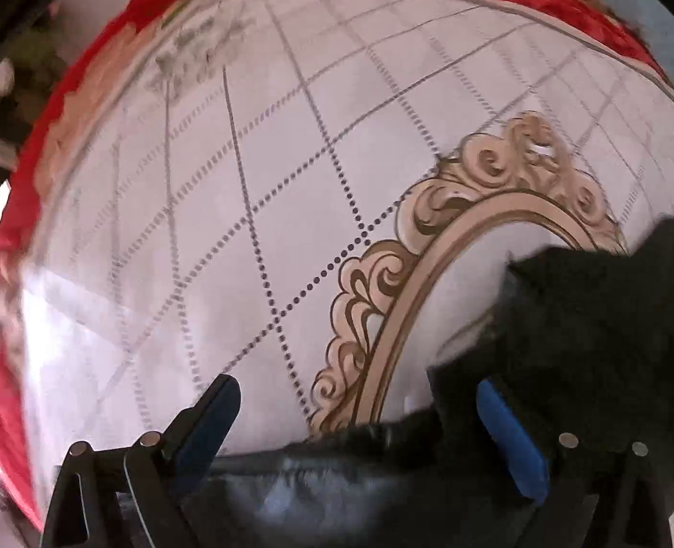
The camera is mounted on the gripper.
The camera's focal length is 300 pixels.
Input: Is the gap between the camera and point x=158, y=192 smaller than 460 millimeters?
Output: Yes.
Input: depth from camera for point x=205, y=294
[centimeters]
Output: 16.2 centimeters.
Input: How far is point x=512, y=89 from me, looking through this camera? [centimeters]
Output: 17.1 centimeters.
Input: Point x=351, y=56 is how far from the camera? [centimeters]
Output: 19.3 centimeters.
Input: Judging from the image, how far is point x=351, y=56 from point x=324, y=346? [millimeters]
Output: 220 millimeters.
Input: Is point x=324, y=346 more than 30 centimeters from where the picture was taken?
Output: No.
